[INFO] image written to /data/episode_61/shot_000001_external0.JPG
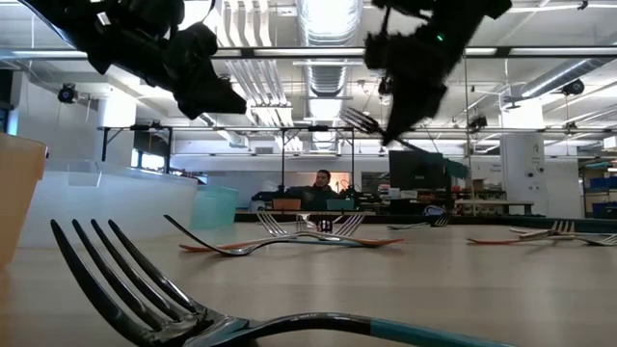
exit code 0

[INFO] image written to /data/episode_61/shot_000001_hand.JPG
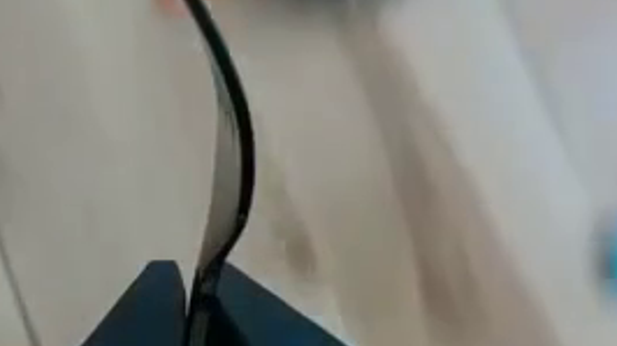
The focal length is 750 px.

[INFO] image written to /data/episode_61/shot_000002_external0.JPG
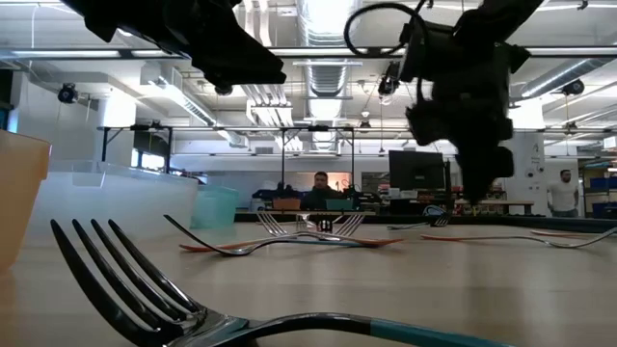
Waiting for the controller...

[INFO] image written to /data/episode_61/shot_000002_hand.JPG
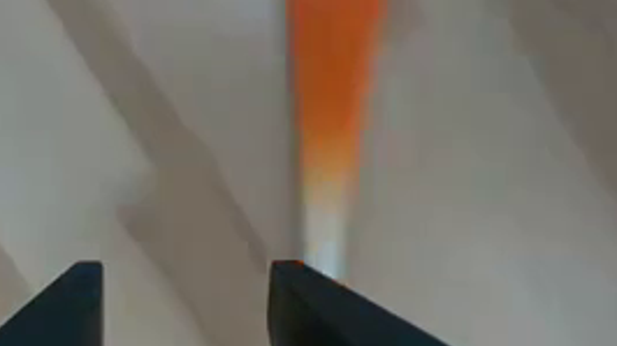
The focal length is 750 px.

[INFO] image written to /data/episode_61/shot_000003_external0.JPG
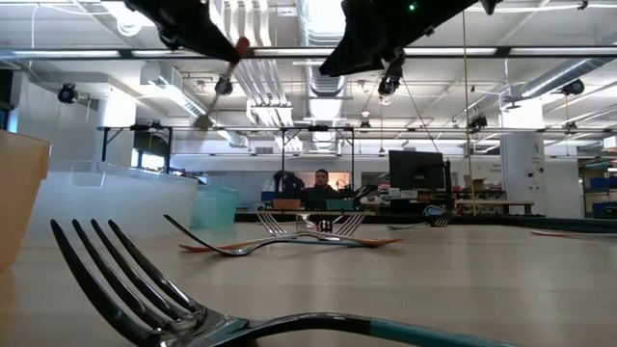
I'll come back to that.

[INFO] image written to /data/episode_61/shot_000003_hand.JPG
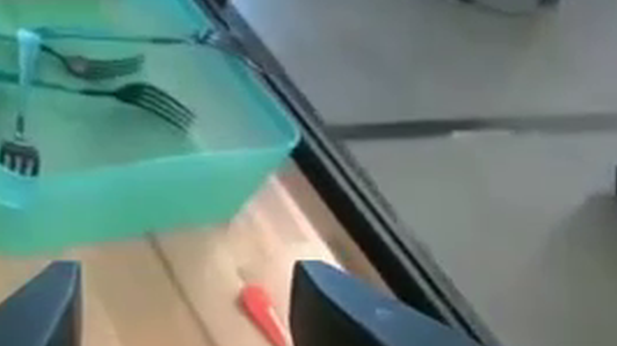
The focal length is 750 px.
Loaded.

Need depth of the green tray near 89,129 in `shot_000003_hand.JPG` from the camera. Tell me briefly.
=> Estimated at 46.2cm.
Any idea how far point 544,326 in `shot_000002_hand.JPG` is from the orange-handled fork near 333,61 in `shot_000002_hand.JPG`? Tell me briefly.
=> About 6.1cm.
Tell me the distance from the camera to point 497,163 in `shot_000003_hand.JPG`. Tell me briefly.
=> About 247.2cm.
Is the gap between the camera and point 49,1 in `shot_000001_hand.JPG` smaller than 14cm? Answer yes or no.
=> No
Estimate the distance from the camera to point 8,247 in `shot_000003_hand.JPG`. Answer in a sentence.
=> Point 8,247 in `shot_000003_hand.JPG` sits about 36.2cm away.
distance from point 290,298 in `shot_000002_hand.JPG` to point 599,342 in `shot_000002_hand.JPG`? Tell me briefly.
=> approx 7.3cm
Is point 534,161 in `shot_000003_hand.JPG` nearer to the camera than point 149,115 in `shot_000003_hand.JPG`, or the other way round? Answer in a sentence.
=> Point 149,115 in `shot_000003_hand.JPG` sits closer.
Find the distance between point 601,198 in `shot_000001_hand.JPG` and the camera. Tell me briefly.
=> Estimated at 26.1cm.
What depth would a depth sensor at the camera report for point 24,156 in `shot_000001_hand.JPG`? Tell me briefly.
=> 21.2cm, roughly.
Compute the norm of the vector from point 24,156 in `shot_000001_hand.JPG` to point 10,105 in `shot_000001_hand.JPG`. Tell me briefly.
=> approx 1.6cm
